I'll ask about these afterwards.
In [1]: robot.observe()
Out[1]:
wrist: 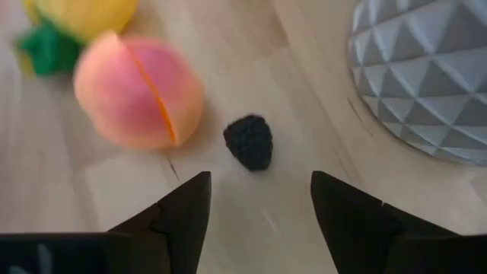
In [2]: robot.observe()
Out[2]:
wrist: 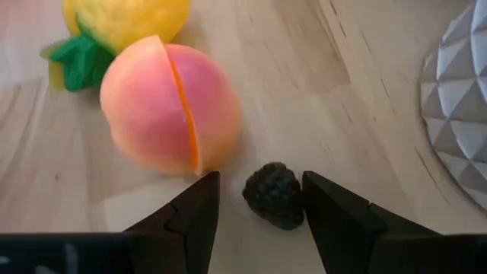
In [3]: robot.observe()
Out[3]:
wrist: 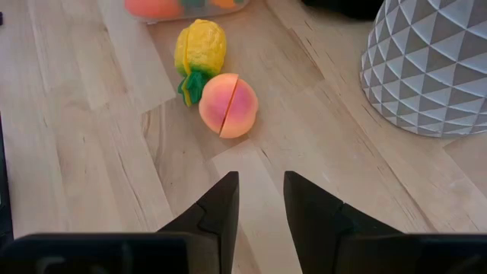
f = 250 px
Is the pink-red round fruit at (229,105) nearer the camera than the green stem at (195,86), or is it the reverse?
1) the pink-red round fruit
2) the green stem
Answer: 1) the pink-red round fruit
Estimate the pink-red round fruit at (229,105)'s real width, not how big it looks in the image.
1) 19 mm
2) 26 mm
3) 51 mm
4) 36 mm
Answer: 3) 51 mm
